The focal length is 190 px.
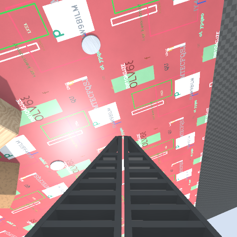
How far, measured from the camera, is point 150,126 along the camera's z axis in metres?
0.370

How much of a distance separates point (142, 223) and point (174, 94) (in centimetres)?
30.8

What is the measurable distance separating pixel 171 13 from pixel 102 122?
0.191 meters

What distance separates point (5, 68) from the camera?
0.234 metres

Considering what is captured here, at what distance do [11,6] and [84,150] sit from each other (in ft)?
0.800

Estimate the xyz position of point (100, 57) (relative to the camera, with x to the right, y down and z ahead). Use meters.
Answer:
(-0.024, -0.082, 0.258)

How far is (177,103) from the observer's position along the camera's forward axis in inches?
13.86

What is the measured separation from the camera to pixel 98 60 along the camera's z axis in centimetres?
25.9

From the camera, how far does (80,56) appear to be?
0.249m

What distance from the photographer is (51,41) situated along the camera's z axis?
0.229m

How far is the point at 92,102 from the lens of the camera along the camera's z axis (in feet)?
0.980

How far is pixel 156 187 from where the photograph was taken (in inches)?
2.53

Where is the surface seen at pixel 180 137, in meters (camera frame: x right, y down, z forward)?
(0.139, 0.042, 0.421)

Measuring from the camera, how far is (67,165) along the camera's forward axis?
0.373m

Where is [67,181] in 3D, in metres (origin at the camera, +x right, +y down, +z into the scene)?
(-0.107, 0.134, 0.405)

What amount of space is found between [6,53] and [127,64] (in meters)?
0.152

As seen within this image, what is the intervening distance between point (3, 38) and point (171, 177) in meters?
0.482
